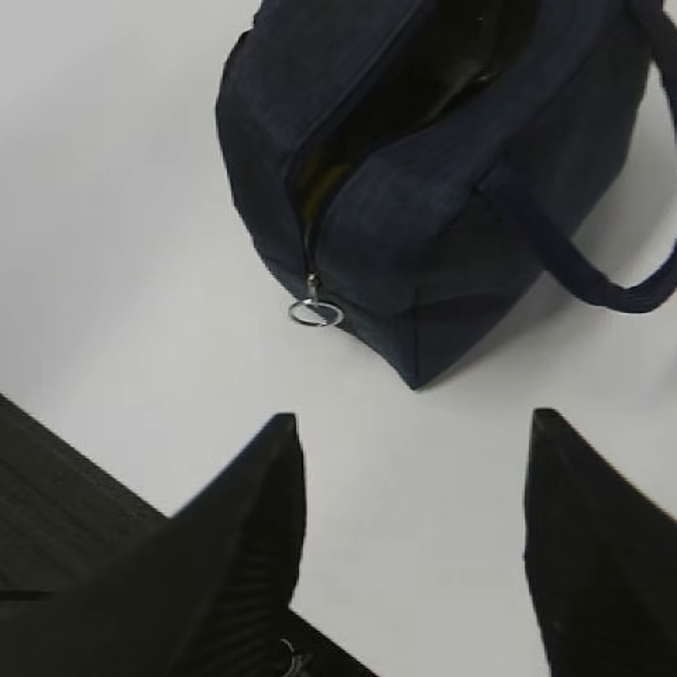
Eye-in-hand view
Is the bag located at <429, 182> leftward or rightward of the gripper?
right

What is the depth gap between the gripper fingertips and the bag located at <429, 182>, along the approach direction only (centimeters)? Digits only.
16.8

